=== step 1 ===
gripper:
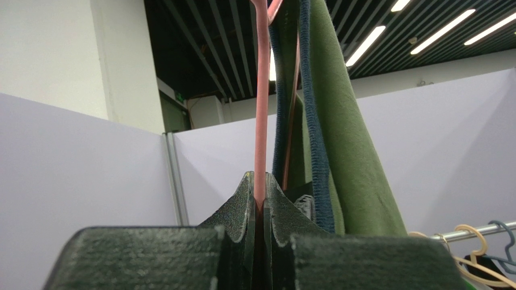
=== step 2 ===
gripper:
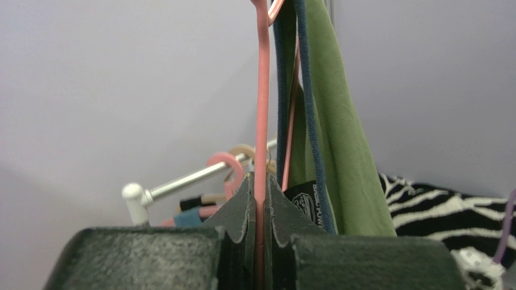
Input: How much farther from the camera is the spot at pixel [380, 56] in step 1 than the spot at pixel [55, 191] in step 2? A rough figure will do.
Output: 11 ft
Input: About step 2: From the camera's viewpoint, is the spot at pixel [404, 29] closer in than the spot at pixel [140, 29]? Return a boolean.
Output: false
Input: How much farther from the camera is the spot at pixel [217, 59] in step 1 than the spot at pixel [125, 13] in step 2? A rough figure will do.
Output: 10 ft
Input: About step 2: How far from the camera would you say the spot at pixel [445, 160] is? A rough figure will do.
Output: ~3 ft
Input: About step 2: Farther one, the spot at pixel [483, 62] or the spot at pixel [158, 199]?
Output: the spot at pixel [483, 62]
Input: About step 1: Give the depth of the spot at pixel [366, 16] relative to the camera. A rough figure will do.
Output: ~10 ft
